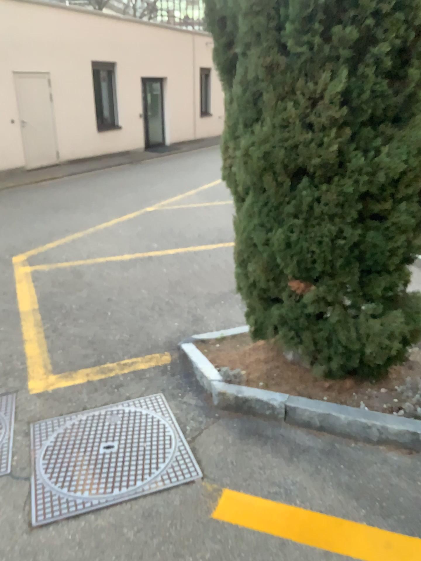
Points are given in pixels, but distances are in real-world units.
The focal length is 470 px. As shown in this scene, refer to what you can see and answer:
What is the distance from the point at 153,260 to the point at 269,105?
3079 millimetres

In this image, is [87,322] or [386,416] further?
[87,322]

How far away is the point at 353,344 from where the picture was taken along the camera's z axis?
2254 millimetres

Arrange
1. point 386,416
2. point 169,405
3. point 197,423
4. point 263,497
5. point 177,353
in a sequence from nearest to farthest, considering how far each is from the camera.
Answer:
point 263,497
point 386,416
point 197,423
point 169,405
point 177,353

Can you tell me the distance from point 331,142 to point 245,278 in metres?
0.81

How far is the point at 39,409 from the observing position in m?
2.44

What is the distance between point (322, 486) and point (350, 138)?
1.40 m

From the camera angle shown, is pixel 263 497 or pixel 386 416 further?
pixel 386 416

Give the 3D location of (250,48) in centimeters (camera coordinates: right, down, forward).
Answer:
(15, -87, 181)

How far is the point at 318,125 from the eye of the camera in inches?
72.2

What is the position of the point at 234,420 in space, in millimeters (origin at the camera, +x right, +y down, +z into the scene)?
(121, 710, 2289)

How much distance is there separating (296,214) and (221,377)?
39.1 inches

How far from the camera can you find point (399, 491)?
185cm

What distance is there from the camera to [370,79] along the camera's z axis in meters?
1.82

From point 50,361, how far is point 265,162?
1837 millimetres

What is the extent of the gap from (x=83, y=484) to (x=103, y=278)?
100 inches

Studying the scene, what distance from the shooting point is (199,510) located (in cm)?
180

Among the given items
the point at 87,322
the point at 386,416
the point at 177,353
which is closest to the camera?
the point at 386,416

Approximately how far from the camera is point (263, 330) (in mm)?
2389

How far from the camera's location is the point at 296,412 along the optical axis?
87.5 inches

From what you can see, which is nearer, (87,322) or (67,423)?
(67,423)

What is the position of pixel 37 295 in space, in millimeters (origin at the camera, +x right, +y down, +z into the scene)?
(-1438, 179, 3941)

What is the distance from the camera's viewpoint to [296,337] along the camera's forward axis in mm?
2303
